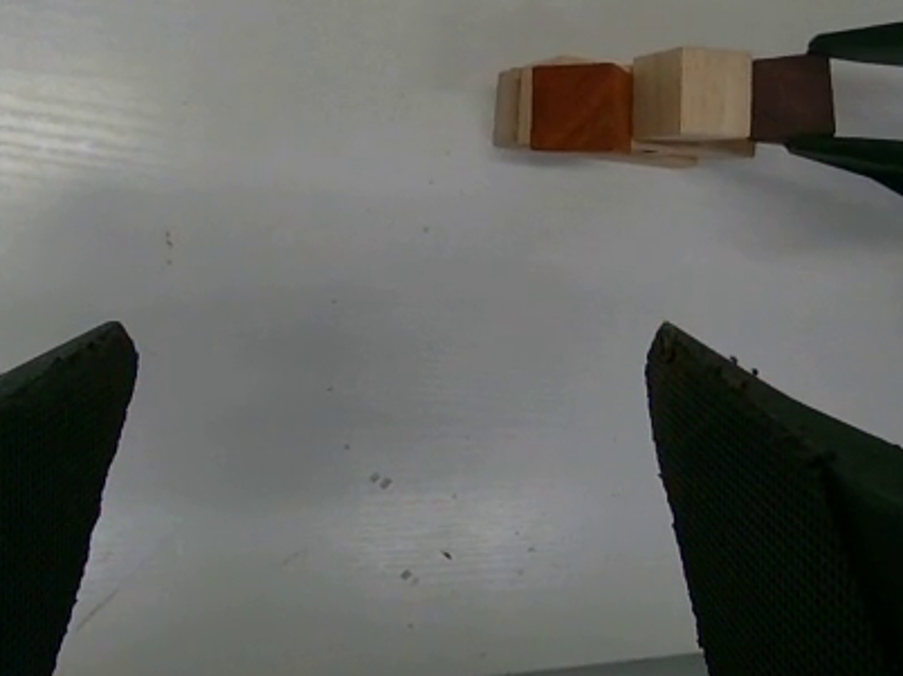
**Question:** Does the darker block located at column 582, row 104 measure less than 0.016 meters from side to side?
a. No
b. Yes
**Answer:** a. No

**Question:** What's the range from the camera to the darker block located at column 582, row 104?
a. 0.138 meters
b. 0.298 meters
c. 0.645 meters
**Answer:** b. 0.298 meters

